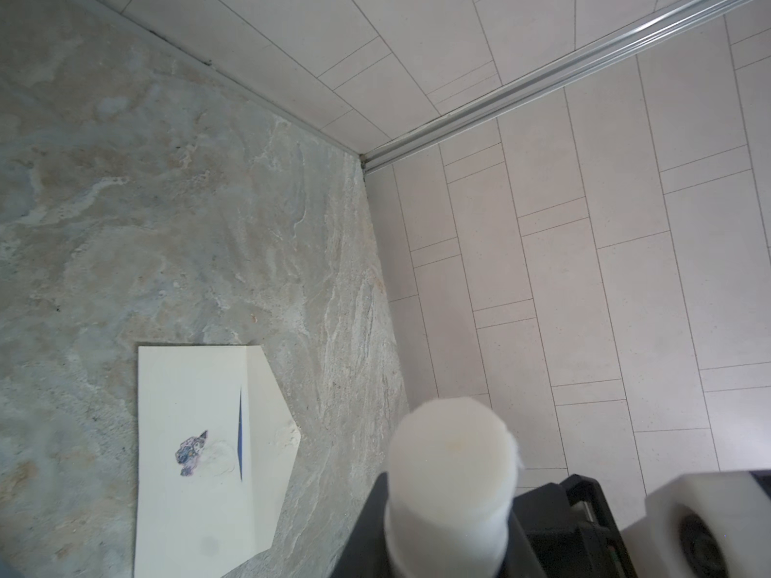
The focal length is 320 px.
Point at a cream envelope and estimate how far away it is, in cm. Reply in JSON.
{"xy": [216, 427], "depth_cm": 35.1}
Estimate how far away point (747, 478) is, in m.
0.094
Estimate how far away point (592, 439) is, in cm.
65.4
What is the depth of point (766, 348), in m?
0.543
